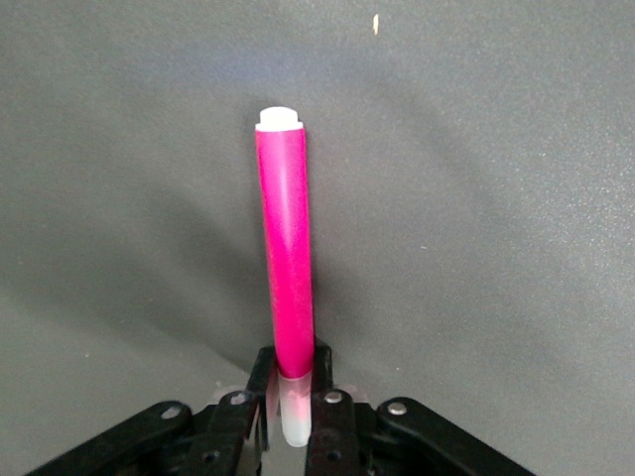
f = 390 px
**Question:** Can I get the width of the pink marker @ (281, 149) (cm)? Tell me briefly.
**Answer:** The width of the pink marker @ (281, 149) is 1.5 cm.

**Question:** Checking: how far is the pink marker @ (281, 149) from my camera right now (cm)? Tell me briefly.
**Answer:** The depth of the pink marker @ (281, 149) is 11.5 cm.

